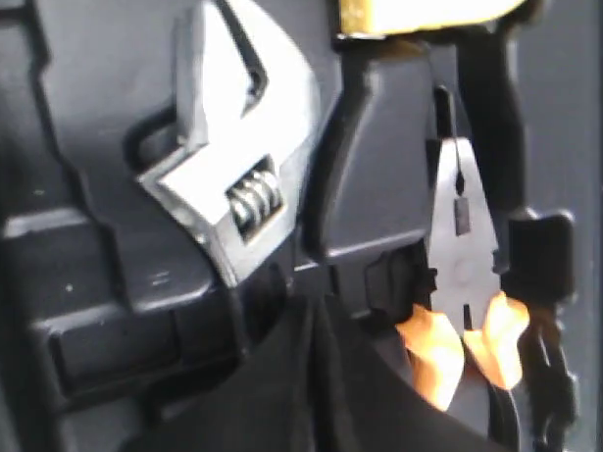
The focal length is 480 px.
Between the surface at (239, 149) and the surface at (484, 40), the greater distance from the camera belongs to the surface at (484, 40).
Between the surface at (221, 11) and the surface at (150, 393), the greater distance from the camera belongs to the surface at (150, 393).
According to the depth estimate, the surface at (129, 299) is 122 mm from the camera.
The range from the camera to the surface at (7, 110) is 116 mm.
